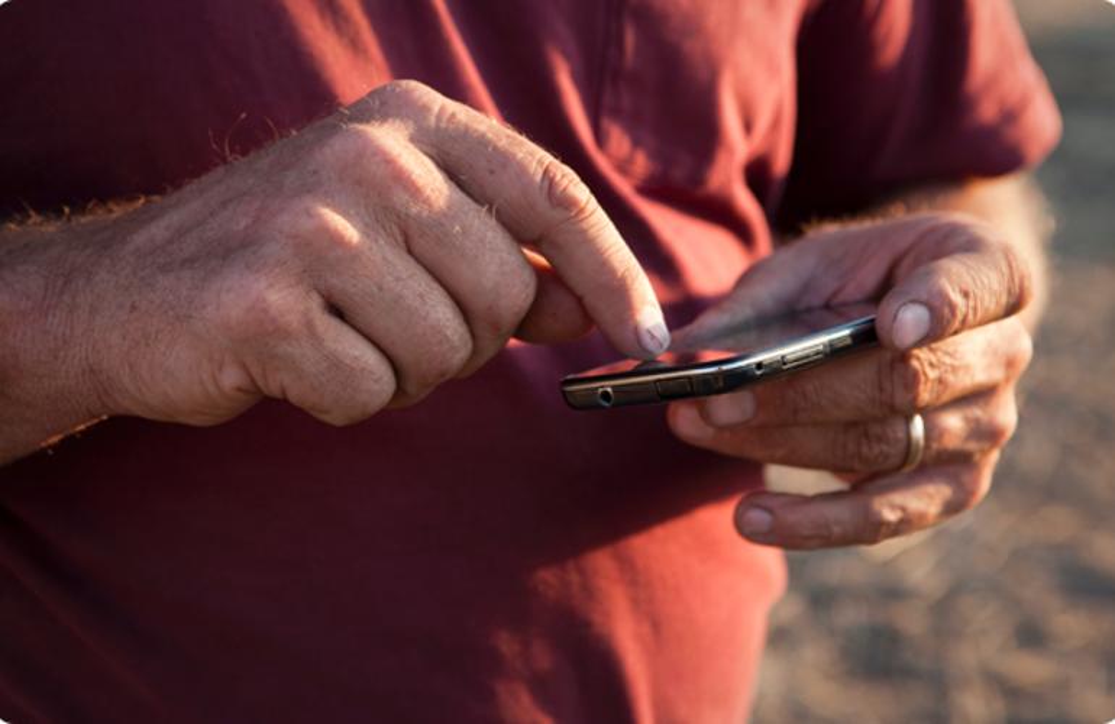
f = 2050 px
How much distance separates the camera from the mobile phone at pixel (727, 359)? Approximately 67.1 cm
